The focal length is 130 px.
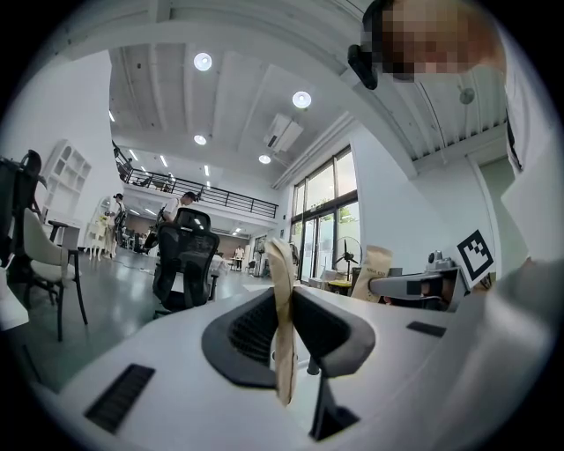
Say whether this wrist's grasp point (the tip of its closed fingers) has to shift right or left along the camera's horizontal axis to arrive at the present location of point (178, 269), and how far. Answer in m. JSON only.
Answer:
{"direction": "left", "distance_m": 0.804}

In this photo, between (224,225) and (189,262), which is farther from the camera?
(224,225)

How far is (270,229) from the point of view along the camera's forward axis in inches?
262.88

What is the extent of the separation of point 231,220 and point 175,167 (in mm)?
4210

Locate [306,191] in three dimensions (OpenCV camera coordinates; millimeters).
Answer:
(997, -1370, 5256)

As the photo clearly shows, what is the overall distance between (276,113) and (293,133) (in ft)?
3.38

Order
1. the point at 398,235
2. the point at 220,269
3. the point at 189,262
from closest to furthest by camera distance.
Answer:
the point at 189,262 < the point at 220,269 < the point at 398,235

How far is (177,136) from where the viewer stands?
460.6cm

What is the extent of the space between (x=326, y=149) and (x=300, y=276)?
4.40m

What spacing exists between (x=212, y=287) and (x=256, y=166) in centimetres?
629.7

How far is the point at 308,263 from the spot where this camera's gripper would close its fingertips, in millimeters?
4377

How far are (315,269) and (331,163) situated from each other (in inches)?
139.95

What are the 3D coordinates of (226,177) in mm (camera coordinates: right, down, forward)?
(-2640, -2281, 5877)

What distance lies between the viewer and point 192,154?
5.14 metres

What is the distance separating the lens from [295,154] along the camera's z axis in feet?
18.15

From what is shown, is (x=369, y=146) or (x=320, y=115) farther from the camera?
(x=320, y=115)

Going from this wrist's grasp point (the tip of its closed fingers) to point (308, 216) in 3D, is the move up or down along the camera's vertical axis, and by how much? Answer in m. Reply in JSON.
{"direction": "up", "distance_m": 0.377}

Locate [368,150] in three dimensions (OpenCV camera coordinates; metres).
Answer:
(2.061, -1.783, 2.580)

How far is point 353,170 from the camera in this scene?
10.866 feet

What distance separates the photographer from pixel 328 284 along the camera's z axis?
7.328ft

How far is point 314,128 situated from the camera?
4.19 metres

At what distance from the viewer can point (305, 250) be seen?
4.54 m

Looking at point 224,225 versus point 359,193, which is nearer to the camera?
point 359,193

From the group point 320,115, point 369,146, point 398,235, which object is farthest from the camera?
point 320,115

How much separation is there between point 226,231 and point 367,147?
708.1 cm

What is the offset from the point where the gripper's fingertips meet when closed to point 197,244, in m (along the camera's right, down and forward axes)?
(-0.654, 0.095, 0.817)

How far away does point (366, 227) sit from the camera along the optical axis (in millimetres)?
2437
